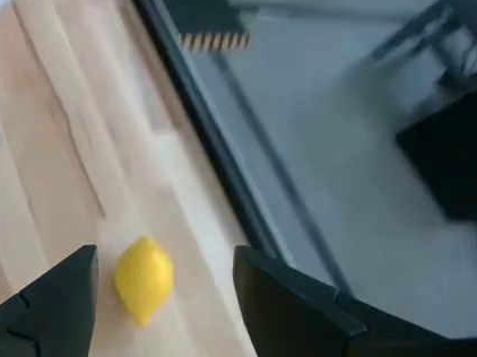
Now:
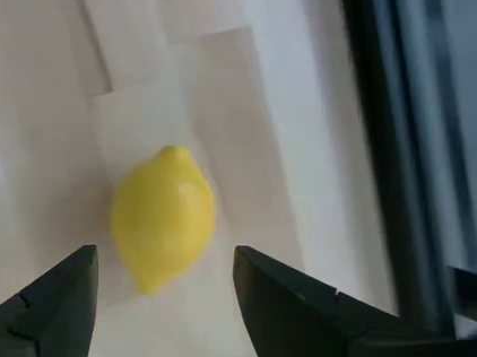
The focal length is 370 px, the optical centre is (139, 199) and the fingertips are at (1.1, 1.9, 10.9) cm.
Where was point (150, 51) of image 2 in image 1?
[122, 195]
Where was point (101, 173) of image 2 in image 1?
[104, 261]
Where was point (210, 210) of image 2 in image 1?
[170, 270]
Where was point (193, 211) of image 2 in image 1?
[164, 267]
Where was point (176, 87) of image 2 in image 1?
[138, 213]
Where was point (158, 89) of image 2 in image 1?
[129, 215]
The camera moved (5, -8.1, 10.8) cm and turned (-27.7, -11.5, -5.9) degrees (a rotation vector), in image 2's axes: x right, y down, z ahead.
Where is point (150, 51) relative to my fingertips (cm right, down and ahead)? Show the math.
Match in image 1: (122, 195)
Lens distortion: small
With the camera's turn undone = (122, 195) rotated by (27.7, 11.5, 5.9) degrees = (212, 0)
Shift in x = 212 - 150 = 62 px
Pixels from centre = 212 - 139 = 73 px
Depth = (focal length × move right - pixels from centre × move ahead) / shift = (370 × 5 - 73 × 10.8) / 62 = (1850 - 788.4) / 62 = 1061.6 / 62 = 17.1 cm
Right of the camera = (x - centre x) × depth / focal length = (150 - 139) × 17.1 / 370 = 0.5 cm
Down from the camera = (y - centre y) × depth / focal length = (51 - 199) × 17.1 / 370 = -6.8 cm
From the fingertips = (right, down, depth) - fingertips = (0.5, -6.8, 17.1) - (1.1, 1.9, 10.9) = (-0.6, -8.7, 6.2) cm
Between the fingers? no
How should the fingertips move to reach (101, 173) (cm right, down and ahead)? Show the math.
Match in image 1: (104, 261)
Lens distortion: small
With the camera's turn undone = (104, 261) rotated by (27.7, 11.5, 5.9) degrees = (183, 77)
Shift in y = 77 - 173 = -96 px
Pixels from centre = 77 - 199 = -122 px
Depth = (focal length × move down - pixels from centre × move ahead) / shift = (370 × (-8.1) - (-122) × 10.8) / (-96) = (-2997 - (-1317.6)) / (-96) = -1679.4 / (-96) = 17.5 cm
Right of the camera = (x - centre x) × depth / focal length = (101 - 139) × 17.5 / 370 = -1.8 cm
Down from the camera = (y - centre y) × depth / focal length = (173 - 199) × 17.5 / 370 = -1.2 cm
From the fingertips = (right, down, depth) - fingertips = (-1.8, -1.2, 17.5) - (1.1, 1.9, 10.9) = (-2.9, -3.1, 6.6) cm
Between the fingers? no
